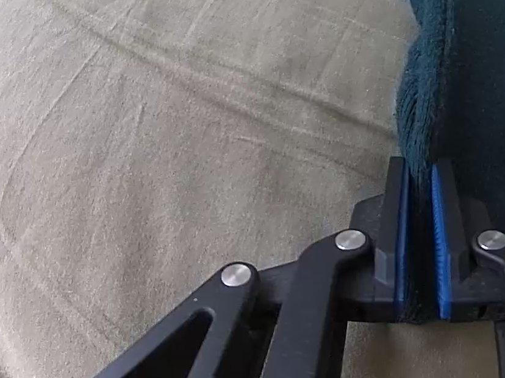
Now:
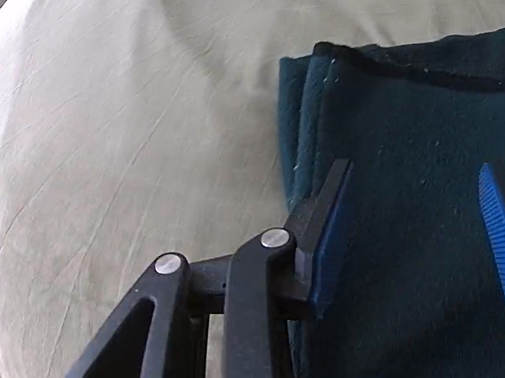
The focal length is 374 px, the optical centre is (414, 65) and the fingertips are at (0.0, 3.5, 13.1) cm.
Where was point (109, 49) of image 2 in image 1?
out of view
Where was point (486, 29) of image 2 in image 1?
out of view
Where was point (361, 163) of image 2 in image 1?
out of view
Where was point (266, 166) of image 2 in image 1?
out of view
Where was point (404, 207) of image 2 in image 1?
out of view
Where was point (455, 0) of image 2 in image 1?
out of view
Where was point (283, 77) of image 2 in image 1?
out of view
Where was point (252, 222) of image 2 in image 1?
[367, 0]
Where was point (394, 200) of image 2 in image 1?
[503, 4]
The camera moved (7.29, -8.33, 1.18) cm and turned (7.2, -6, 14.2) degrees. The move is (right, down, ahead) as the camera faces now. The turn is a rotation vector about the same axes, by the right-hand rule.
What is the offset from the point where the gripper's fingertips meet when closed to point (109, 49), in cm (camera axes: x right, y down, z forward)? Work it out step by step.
In image 1: out of view, so can't triangulate
Depth ~ 21.1 cm
Right of the camera ~ -22.9 cm
Down from the camera ~ -1.3 cm
Offset = (right, down, depth) - fingertips = (-22.9, -1.3, 21.1) - (0.0, 3.5, 13.1) = (-22.9, -4.8, 8.0) cm
Between the fingers? no
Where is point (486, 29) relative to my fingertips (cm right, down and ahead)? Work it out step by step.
In image 1: out of view, so can't triangulate
Depth ~ 31.6 cm
Right of the camera = (x - centre x) * depth / focal length = (486 - 414) * 31.6 / 374 = 6.1 cm
Down from the camera = (y - centre y) * depth / focal length = (29 - 65) * 31.6 / 374 = -3.0 cm
Offset = (right, down, depth) - fingertips = (6.1, -3.0, 31.6) - (0.0, 3.5, 13.1) = (6.1, -6.5, 18.5) cm
Between the fingers? no
